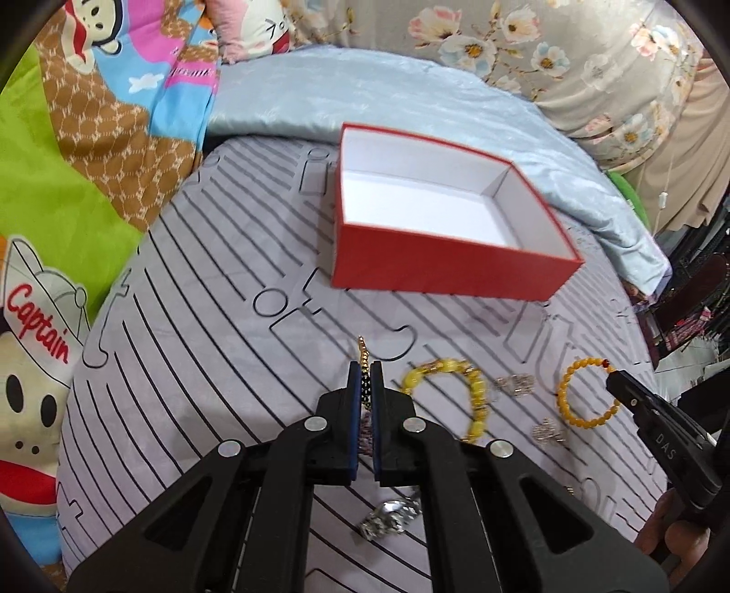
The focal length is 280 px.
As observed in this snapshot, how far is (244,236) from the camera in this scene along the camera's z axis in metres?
0.23

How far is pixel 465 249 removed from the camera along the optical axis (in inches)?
7.31

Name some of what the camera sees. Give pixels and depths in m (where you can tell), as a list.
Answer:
- orange bracelet (562, 392)
- thin gold bead bracelet (363, 347)
- open red box (451, 271): 0.208 m

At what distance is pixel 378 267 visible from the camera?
0.657ft

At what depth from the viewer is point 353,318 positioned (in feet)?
0.68

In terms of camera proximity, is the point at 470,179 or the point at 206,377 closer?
the point at 206,377

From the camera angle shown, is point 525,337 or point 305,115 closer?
point 525,337

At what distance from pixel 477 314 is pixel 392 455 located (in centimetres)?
18.7

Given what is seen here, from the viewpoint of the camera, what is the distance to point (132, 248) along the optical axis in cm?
23.0

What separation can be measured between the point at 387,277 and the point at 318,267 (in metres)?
0.06

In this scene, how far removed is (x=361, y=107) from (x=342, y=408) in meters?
0.45

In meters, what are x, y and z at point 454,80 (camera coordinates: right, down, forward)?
(0.318, -0.772, 0.744)

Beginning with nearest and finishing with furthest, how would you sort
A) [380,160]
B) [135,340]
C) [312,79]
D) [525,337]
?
[135,340]
[525,337]
[380,160]
[312,79]

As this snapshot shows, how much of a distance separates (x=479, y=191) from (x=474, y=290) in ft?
0.63

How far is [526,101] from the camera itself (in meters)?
0.82

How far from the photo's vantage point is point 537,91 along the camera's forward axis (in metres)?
0.77

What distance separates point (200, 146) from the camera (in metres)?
0.31

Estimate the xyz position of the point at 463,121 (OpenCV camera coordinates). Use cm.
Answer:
(19.6, -34.9, 45.7)
